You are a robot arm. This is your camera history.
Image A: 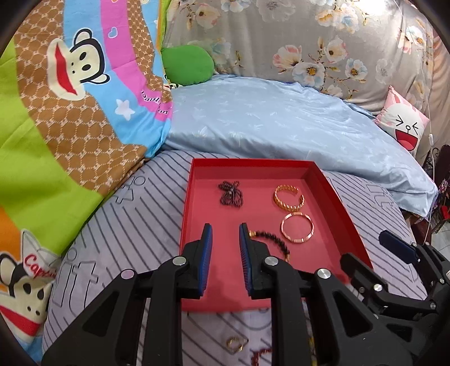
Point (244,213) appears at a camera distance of 272 millimetres.
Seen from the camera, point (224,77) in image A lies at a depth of 915 millimetres.
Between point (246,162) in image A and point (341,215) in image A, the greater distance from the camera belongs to point (246,162) in image A.
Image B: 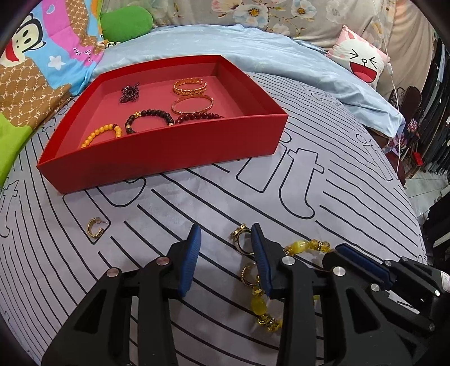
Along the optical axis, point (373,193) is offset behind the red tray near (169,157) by 23 millimetres.
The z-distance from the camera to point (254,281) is 108 millimetres.
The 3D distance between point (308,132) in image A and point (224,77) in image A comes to 724 millimetres.
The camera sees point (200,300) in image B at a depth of 97 millimetres.
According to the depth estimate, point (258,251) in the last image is 94 millimetres from the camera.
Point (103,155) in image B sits 110 millimetres from the camera.
